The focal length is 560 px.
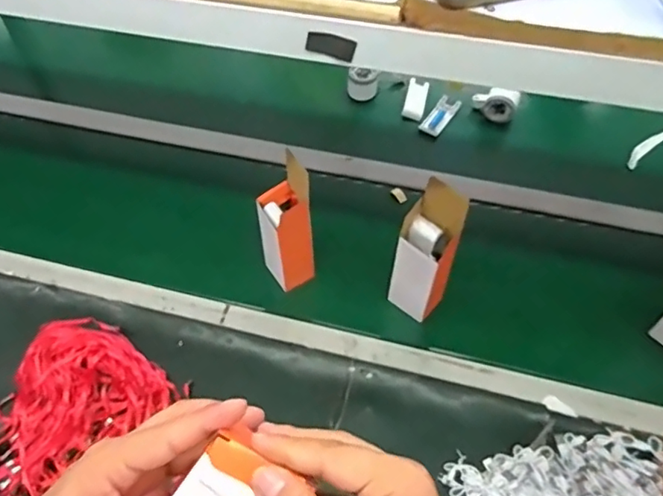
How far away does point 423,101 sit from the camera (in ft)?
3.634

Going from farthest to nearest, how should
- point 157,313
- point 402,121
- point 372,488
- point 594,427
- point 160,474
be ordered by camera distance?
point 402,121 > point 157,313 > point 594,427 > point 160,474 > point 372,488

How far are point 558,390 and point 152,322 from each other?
0.599 m

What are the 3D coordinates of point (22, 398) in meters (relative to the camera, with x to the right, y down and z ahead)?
(-0.432, 0.211, 0.768)

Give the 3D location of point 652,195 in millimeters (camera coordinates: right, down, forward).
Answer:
(660, -109, 1189)

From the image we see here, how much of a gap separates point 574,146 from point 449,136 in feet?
0.834

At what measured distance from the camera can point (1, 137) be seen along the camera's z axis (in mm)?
1130

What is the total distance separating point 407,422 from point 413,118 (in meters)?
0.588

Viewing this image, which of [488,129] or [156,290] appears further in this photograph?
[488,129]

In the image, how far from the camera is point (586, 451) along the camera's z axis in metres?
0.748

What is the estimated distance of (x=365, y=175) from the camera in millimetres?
1003

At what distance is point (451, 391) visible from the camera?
795 millimetres

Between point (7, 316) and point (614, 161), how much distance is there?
1.136m

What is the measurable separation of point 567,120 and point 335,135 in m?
0.451

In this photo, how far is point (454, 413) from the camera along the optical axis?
2.547 ft

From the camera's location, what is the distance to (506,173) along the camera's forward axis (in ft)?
3.865

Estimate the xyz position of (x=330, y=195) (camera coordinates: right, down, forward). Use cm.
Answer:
(-0.3, -9.2, 98.2)

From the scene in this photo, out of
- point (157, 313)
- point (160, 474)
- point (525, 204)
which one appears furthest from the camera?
point (525, 204)

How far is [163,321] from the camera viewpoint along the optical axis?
33.64 inches

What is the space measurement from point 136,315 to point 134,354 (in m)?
0.070

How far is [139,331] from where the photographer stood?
0.849 m

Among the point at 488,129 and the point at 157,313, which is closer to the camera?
the point at 157,313

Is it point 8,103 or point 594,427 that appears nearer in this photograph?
point 594,427
